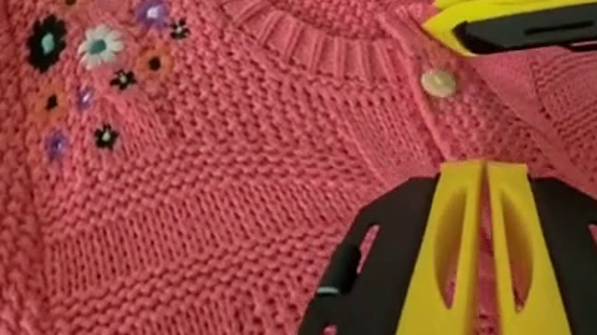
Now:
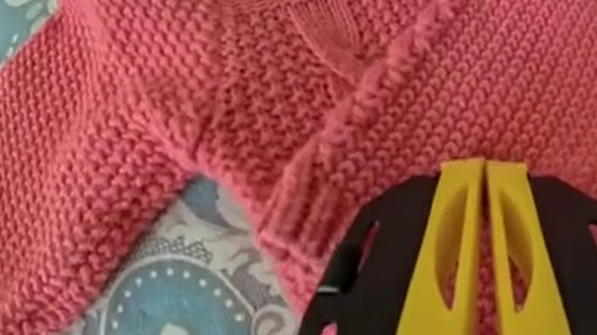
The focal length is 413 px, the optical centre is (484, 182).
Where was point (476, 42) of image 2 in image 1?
out of view
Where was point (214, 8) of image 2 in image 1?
[46, 322]
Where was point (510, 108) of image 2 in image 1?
out of view
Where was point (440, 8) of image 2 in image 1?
out of view
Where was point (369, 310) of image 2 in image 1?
on the gripper
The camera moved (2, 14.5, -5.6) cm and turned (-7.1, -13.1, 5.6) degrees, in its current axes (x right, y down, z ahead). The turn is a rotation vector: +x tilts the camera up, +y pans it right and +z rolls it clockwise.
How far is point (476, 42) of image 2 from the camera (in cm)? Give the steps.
Match in image 1: out of view, so can't triangulate
Depth by eye ≈ 20.7 cm
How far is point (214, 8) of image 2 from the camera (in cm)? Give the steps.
Match in image 1: (46, 322)
Lens distortion: too large to triangulate
Depth by eye ≈ 18.5 cm
